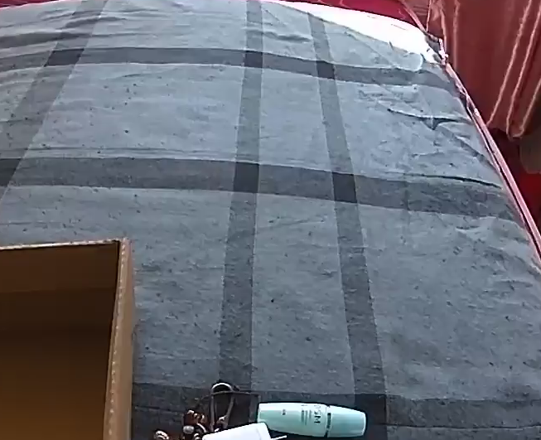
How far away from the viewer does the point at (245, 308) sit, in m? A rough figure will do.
0.47 m
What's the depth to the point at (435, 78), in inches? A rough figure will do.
33 in
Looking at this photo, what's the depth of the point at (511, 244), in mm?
571 mm
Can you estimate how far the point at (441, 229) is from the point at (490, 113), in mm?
892 mm
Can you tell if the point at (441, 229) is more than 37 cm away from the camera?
yes
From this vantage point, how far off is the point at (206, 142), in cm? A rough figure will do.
65 cm
